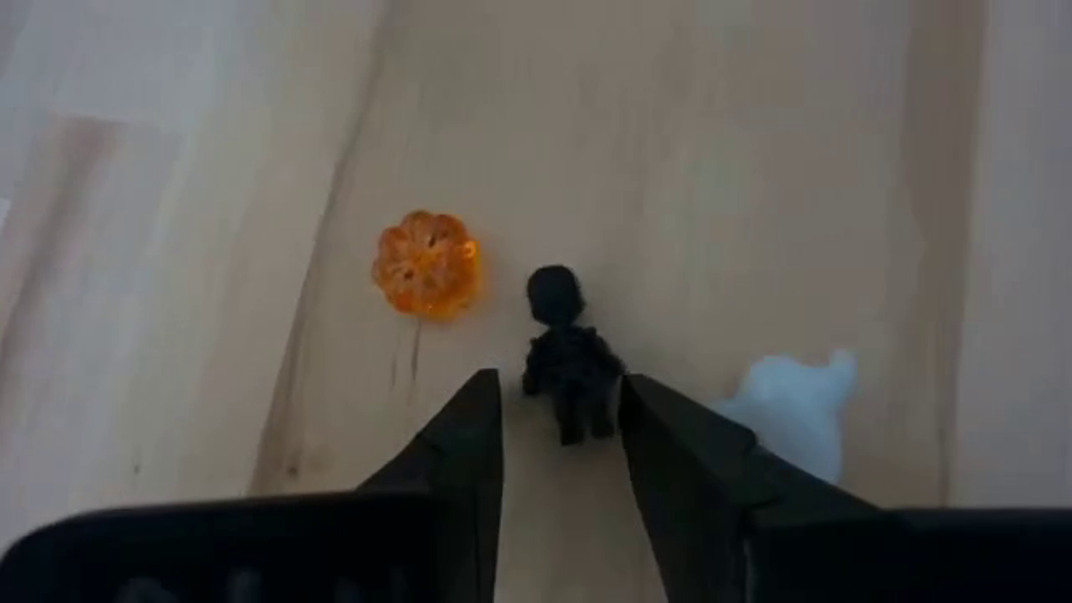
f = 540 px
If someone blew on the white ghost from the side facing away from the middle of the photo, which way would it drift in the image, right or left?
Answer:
left
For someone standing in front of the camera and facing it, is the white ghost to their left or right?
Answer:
left
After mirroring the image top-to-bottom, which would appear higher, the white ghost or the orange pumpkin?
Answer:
the white ghost
